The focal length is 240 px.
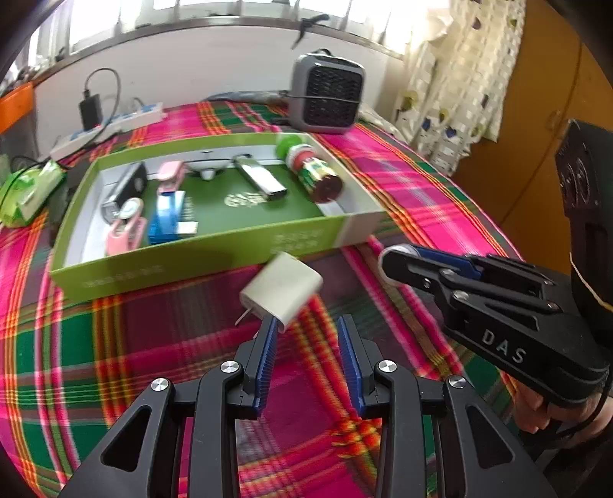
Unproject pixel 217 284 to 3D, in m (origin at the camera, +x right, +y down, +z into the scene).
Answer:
(-0.057, 0.015, 0.145)

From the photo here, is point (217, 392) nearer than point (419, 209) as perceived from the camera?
Yes

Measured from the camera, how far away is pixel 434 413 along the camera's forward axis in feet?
0.203

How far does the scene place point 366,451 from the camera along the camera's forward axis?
94 mm

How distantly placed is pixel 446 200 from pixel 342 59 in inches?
10.19

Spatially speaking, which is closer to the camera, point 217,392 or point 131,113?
point 217,392

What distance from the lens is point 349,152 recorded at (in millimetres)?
304

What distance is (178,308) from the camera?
0.129 meters

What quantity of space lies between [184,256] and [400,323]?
145 mm

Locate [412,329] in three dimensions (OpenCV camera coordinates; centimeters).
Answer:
(7.4, 4.8, 14.8)

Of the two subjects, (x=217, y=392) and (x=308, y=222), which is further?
(x=308, y=222)

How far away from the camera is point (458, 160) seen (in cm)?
74.2

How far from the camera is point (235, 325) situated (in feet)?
0.429

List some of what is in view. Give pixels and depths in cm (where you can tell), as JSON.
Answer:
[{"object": "green packet", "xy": [27, 191]}, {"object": "white charger plug", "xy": [283, 290], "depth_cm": 13.0}, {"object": "green box", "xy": [191, 264], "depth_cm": 12.8}]

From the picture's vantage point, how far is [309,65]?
24.1 centimetres

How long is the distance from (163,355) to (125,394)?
1.44 inches

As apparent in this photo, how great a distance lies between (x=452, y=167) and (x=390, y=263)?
2.995 ft

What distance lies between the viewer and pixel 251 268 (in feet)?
0.512
